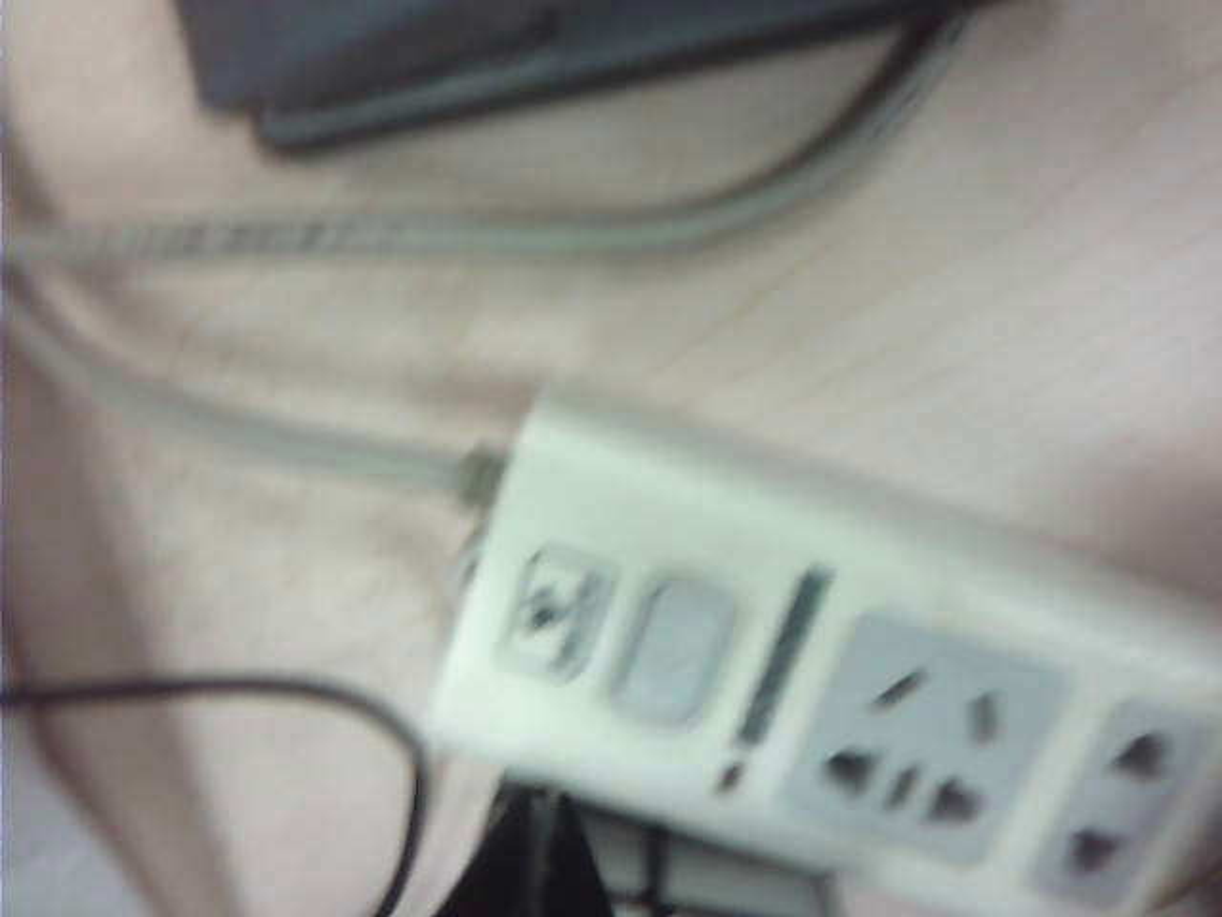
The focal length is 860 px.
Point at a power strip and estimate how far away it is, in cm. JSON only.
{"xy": [802, 690], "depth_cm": 12.9}
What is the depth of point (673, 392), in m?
0.155
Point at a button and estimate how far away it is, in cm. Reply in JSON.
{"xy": [673, 652], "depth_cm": 12.8}
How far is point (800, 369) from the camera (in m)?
0.154
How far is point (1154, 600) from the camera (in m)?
0.141
